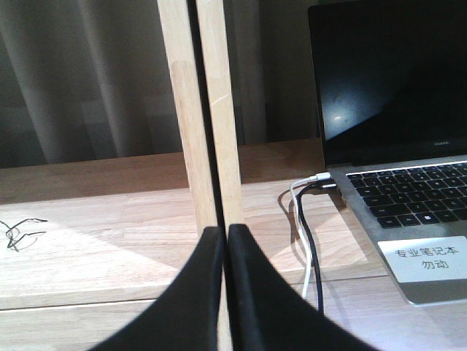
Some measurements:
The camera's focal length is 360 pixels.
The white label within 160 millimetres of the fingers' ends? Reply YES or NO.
NO
